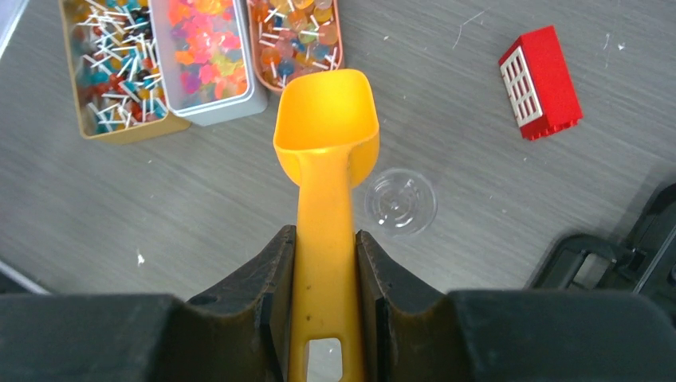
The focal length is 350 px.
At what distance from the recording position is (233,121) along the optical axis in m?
0.434

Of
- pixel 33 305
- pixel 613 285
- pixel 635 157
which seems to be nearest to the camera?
pixel 33 305

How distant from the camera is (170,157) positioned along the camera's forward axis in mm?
443

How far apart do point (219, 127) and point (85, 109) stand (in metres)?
0.160

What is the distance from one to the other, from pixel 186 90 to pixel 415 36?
28.4 cm

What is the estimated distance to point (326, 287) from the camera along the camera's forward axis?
11.6 centimetres

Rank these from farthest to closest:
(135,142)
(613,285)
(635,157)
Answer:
(135,142) → (635,157) → (613,285)

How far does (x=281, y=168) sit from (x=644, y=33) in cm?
43.8

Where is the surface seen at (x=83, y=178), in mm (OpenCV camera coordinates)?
(-335, -22, 456)

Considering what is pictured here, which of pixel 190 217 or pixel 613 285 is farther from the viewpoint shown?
pixel 190 217

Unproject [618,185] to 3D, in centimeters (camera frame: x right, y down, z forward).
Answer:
(31.7, -1.2, 38.0)

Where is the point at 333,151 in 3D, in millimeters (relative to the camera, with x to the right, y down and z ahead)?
(0, -20, 156)

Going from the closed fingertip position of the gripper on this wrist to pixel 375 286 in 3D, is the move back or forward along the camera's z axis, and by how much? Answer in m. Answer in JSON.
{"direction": "back", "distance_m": 0.066}

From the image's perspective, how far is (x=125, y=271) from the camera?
44.6cm

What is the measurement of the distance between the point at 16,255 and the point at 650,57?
2.699 ft

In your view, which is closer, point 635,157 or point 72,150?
point 635,157

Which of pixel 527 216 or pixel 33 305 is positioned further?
pixel 527 216

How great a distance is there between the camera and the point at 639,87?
1.246 ft

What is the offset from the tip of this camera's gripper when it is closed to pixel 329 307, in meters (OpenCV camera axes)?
(0.002, 0.018, -0.038)

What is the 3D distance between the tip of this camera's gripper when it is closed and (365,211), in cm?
26.6

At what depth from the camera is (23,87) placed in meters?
0.470

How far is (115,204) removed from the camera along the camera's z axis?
450 millimetres

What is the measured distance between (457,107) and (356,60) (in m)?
0.134

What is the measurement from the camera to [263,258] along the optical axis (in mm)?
105

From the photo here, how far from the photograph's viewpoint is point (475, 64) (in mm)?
401

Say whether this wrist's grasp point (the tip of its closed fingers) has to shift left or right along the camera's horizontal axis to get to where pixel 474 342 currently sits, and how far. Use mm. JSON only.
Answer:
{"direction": "right", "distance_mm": 16}

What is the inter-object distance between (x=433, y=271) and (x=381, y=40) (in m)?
0.283
